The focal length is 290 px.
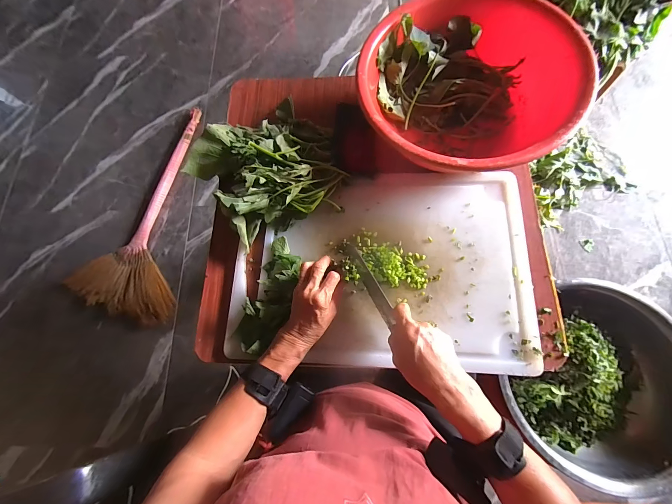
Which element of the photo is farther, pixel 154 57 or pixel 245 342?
pixel 154 57

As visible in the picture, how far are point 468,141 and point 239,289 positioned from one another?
486 millimetres

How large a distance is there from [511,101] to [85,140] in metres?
1.297

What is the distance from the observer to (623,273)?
35.70 inches

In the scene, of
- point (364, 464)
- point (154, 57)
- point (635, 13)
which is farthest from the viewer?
point (154, 57)

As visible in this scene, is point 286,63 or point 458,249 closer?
point 458,249

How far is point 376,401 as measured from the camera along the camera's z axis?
0.399m

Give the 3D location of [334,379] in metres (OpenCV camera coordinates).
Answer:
(-0.003, 0.252, 0.565)

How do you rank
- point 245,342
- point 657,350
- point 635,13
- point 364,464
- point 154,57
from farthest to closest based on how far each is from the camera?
1. point 154,57
2. point 635,13
3. point 657,350
4. point 245,342
5. point 364,464

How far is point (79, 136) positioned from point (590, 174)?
1.777 meters

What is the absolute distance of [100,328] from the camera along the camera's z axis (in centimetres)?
87.6

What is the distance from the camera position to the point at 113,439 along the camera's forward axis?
0.797m

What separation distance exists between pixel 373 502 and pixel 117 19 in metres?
1.817

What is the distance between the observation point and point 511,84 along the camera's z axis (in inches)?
20.88

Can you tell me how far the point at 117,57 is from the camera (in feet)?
3.689

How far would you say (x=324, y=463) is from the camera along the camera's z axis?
0.274m

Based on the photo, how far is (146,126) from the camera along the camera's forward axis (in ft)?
3.469

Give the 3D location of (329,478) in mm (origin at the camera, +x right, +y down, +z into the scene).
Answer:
(-6, 202, 255)

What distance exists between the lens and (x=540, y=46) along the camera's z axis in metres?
0.482

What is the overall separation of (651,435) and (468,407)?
0.463m

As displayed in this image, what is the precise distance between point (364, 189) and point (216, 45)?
1.157 meters

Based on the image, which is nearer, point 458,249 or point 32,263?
point 458,249

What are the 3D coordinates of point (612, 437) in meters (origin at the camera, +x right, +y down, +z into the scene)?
(0.498, 0.334, 0.515)
